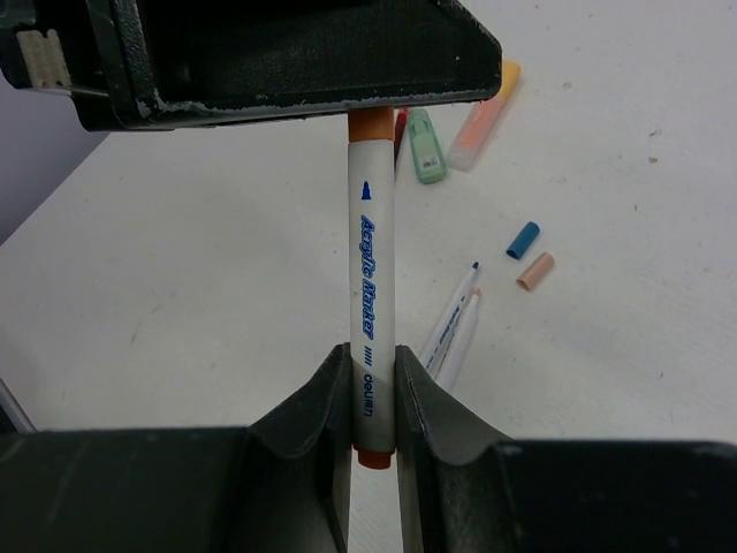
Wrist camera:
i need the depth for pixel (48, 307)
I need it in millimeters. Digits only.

469

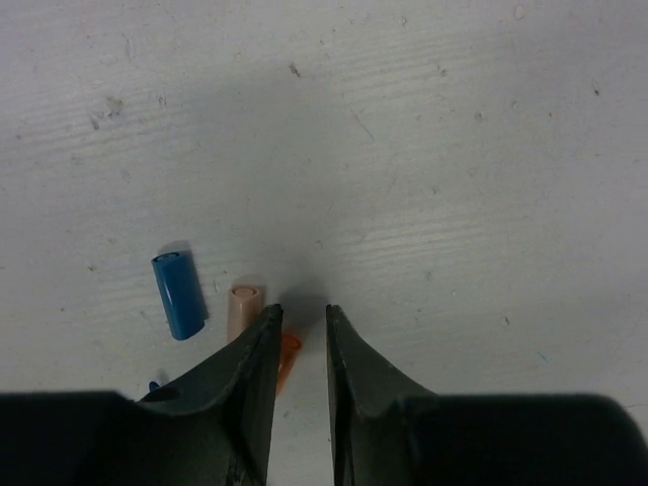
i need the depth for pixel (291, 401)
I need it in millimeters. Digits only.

169

